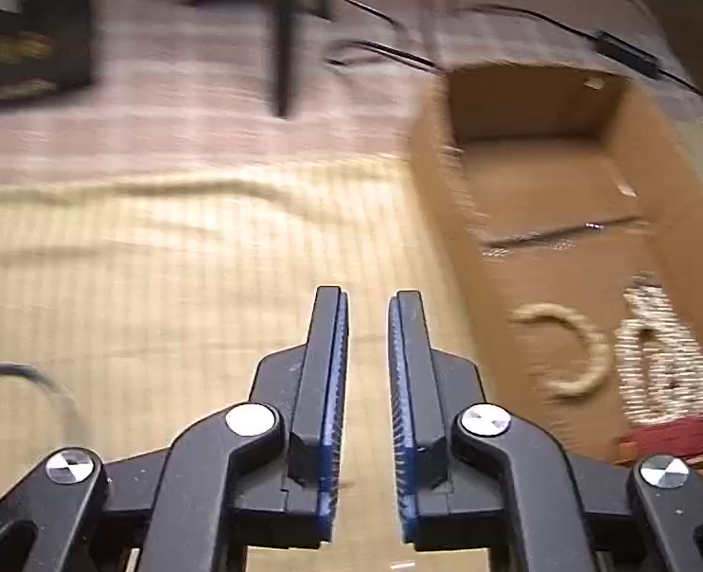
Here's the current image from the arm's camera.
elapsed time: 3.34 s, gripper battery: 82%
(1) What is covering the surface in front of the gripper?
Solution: A pale yellow striped cloth
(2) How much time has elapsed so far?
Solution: The elapsed time is 3.34 s.
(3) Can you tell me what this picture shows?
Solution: A dark two-jawed gripper reaches over a yellow striped cloth beside an open cardboard container holding a curved cream-coloured piece, a beaded item and something red.
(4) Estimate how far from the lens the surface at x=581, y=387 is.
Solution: approximately 29.1 cm
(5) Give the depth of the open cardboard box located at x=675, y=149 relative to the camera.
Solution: approximately 33.4 cm
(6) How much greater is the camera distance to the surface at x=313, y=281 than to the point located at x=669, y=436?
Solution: approximately 6.5 cm
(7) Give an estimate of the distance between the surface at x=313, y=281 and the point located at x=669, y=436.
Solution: approximately 19.2 cm
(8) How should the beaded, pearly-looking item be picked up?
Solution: Gently, without tugging the beads
